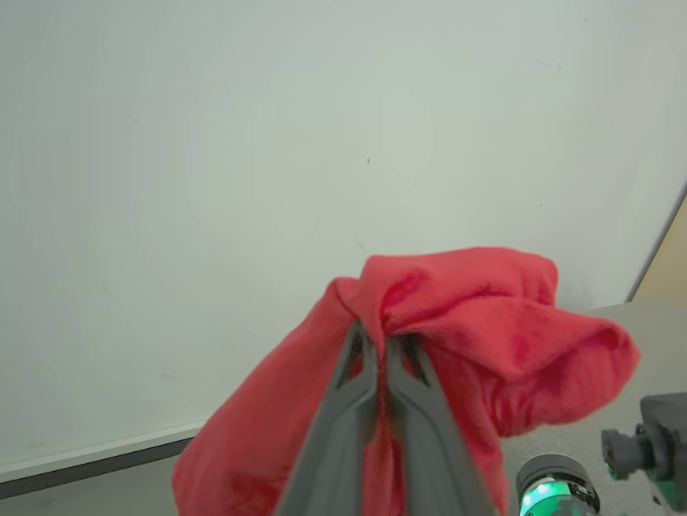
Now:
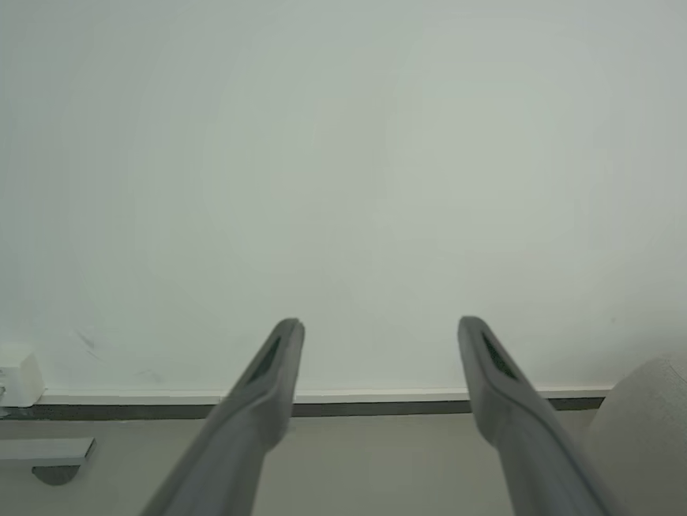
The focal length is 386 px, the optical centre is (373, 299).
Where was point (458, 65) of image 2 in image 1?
[189, 92]
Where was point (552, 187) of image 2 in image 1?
[312, 212]
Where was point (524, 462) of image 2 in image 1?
on the gripper
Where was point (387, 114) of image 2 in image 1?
[111, 141]
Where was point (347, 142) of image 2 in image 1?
[64, 172]
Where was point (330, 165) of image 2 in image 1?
[45, 199]
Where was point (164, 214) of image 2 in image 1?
out of view
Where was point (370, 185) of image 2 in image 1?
[105, 219]
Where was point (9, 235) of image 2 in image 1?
out of view
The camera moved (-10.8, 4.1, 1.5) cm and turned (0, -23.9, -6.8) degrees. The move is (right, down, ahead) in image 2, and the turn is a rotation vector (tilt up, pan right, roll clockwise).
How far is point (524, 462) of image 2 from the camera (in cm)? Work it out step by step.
In image 1: it moves with the camera, so can't triangulate
Depth ~ 6.8 cm
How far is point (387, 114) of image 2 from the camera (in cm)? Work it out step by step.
In image 1: (111, 141)
Lens distortion: too large to triangulate
Depth ~ 55.7 cm
